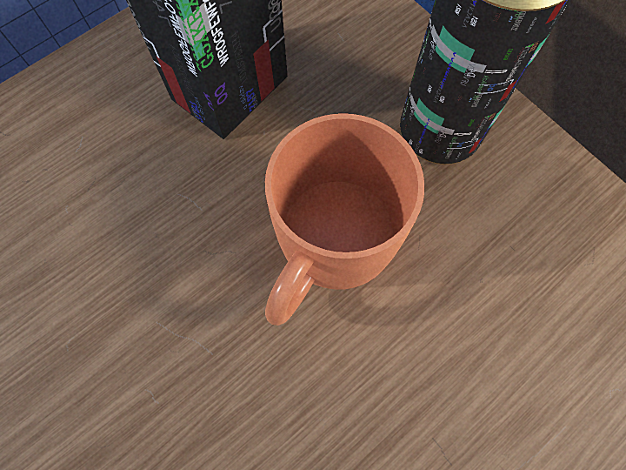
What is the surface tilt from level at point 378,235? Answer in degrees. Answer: About 0 deg
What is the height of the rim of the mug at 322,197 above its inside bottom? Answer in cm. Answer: About 7 centimetres
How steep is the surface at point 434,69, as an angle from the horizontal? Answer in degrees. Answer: About 90 deg
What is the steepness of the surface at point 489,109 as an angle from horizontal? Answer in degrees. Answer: About 90 deg
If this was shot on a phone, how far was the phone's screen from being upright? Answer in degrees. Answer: About 70 deg
